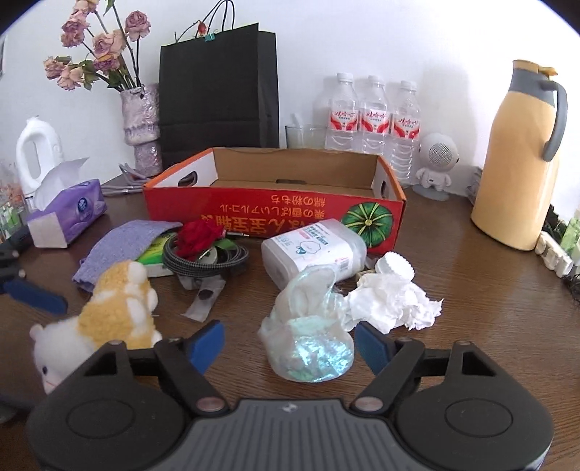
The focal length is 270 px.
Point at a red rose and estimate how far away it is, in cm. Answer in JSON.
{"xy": [199, 233], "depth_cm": 25.8}
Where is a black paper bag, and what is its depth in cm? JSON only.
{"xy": [218, 94], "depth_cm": 43.9}
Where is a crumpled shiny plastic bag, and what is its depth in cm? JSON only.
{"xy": [308, 336], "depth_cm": 14.6}
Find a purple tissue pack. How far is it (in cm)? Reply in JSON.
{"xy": [64, 213], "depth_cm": 30.4}
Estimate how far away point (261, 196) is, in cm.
28.1
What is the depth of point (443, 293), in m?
0.253
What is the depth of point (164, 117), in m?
0.492
